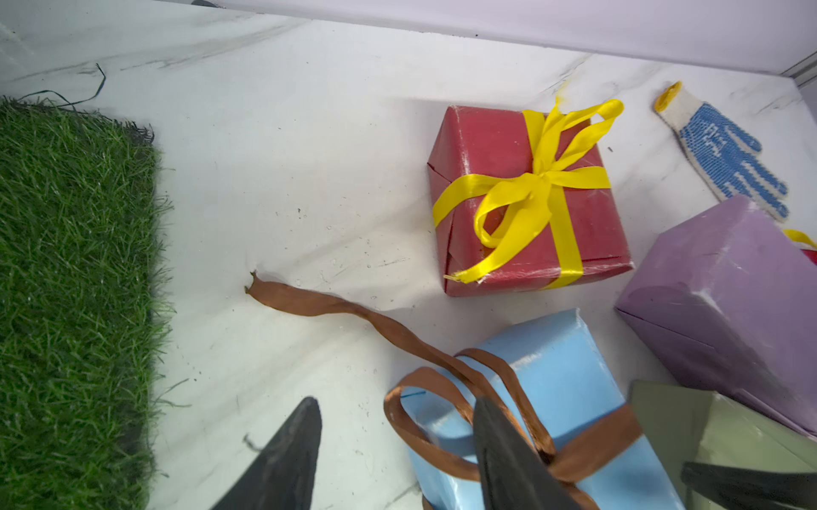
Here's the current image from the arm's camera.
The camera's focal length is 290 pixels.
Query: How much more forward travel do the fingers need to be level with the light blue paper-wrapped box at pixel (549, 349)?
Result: Approx. 7.5 centimetres
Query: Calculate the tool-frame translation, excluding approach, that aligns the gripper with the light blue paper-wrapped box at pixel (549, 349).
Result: Right: 9.5 centimetres, down: 4.8 centimetres
